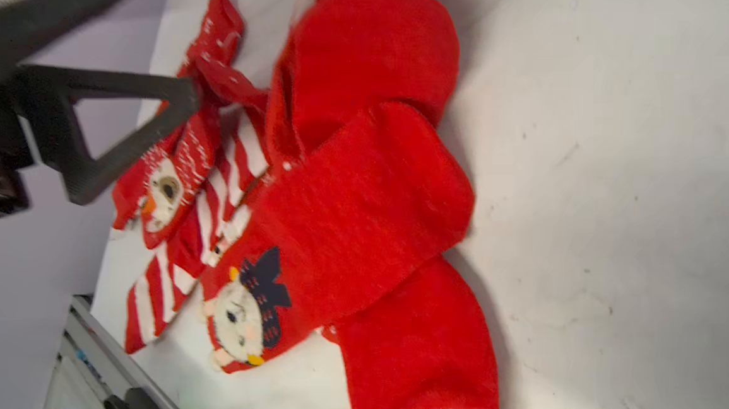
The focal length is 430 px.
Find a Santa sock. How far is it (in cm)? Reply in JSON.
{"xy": [368, 210], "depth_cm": 21.8}
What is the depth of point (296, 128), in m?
0.221
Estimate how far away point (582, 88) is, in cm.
19.2
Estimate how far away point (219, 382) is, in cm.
32.5
